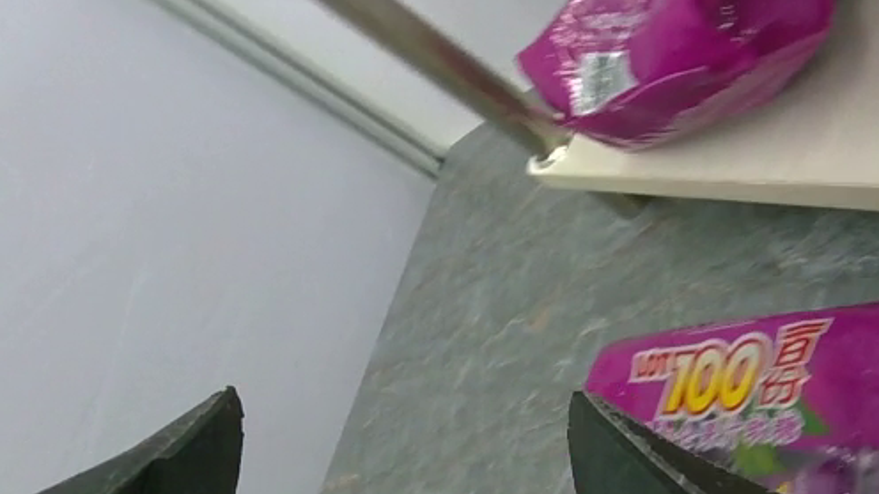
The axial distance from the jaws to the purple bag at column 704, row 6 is 11.0 cm.
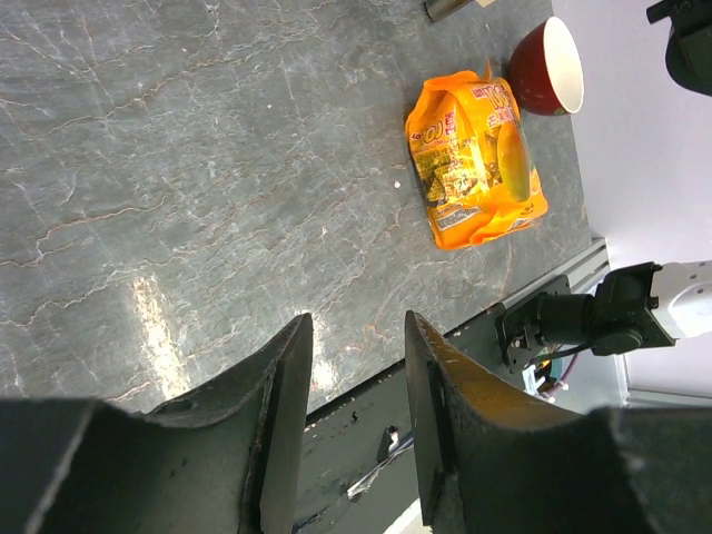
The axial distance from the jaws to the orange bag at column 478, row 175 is 23.2 cm.
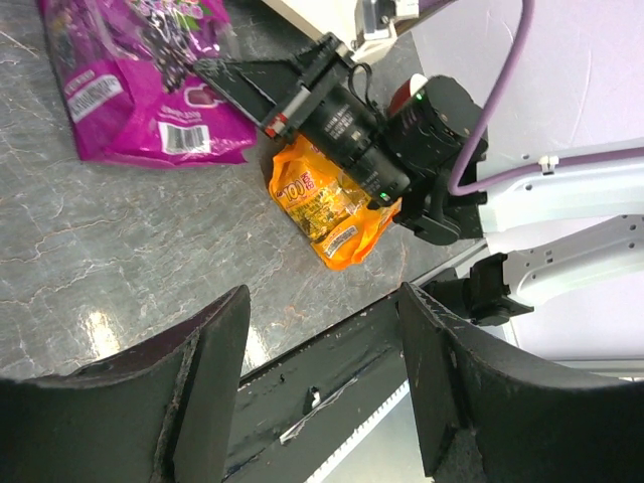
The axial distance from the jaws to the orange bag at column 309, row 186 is 22.2 cm.
